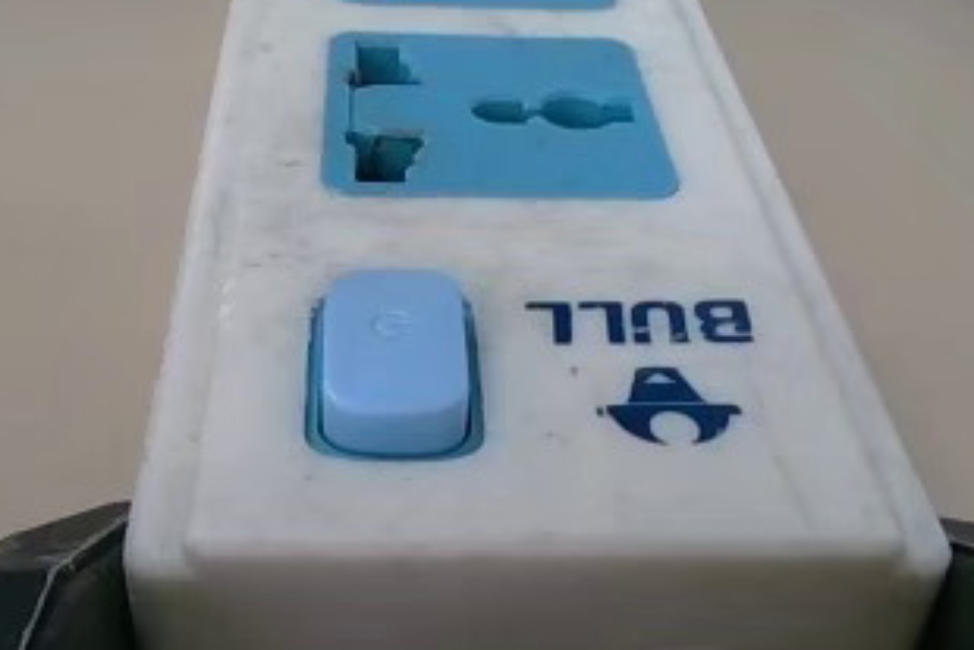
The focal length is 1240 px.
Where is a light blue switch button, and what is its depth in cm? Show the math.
Pixel: (391, 321)
Edges: (315, 364), (469, 364)
Apparent size = 469 - 315 = 154 px
Actual size ≈ 1.1 cm
Distance from the camera = focal length · actual size / apparent size = 1240 · 1.1 / 154 = 8.9 cm
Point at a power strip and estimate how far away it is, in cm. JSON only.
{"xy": [523, 460], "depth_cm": 8.4}
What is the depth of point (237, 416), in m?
0.09
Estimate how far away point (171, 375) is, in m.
0.09
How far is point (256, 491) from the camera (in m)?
0.08
